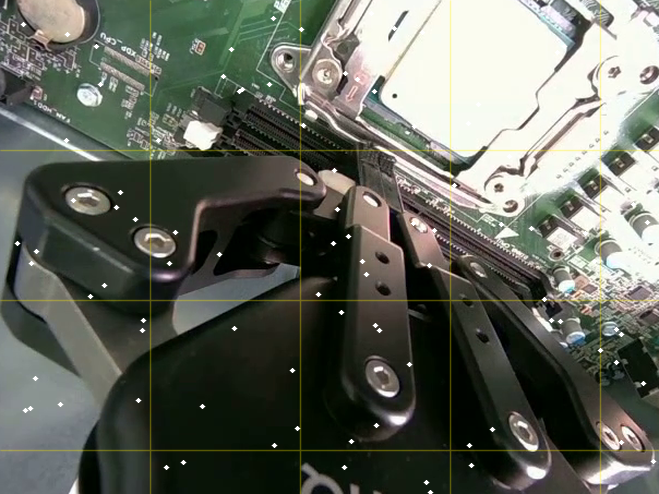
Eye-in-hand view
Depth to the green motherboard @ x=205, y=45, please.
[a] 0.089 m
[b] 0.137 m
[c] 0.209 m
b
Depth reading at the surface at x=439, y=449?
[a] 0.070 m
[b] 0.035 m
a
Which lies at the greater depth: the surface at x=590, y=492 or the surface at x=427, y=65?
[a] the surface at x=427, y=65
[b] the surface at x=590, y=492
a
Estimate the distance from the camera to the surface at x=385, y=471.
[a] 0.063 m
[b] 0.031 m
a
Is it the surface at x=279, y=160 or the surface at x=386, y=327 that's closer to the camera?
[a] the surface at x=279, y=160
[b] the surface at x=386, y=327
b
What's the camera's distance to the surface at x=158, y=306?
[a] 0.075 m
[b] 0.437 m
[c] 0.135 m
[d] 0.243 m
a
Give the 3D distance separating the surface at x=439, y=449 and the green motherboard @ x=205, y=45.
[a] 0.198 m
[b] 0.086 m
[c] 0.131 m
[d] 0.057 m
c
